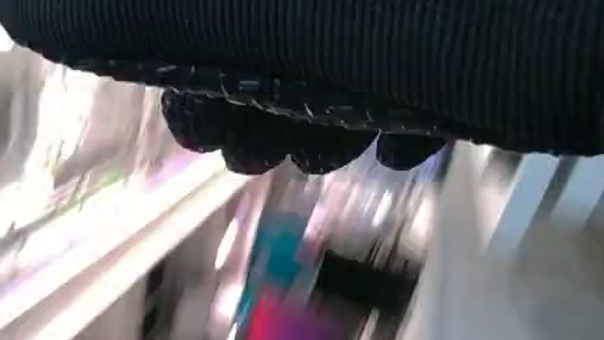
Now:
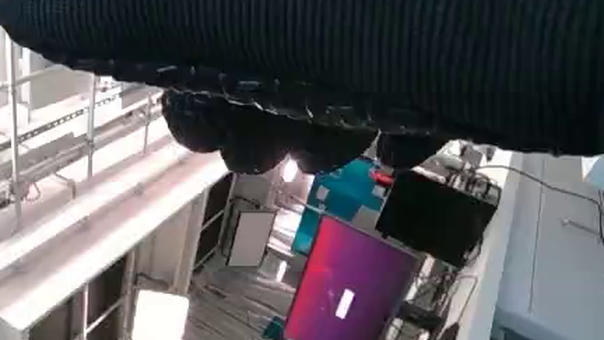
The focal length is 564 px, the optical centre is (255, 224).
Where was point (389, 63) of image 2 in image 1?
on the gripper
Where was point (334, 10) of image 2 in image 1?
on the gripper
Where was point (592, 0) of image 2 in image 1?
on the gripper
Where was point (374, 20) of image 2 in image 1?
on the gripper
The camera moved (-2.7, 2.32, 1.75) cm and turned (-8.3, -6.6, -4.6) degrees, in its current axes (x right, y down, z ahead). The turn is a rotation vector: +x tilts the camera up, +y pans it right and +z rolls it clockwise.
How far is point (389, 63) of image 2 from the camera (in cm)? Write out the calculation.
Match in image 1: it moves with the camera, so can't triangulate
Depth: about 6.2 cm
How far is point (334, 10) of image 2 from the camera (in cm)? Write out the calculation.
Match in image 1: it moves with the camera, so can't triangulate
Depth: about 6.2 cm
